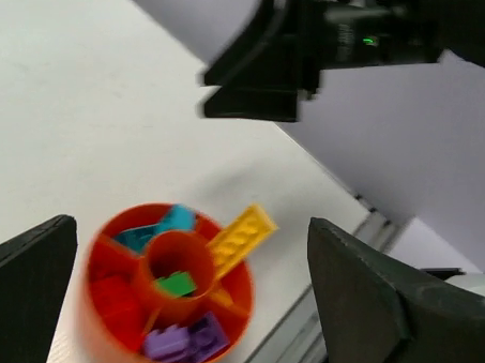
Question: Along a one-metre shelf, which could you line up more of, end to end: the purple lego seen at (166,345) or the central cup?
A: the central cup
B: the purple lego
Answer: B: the purple lego

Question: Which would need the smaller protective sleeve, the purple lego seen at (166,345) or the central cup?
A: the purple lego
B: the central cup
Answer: A: the purple lego

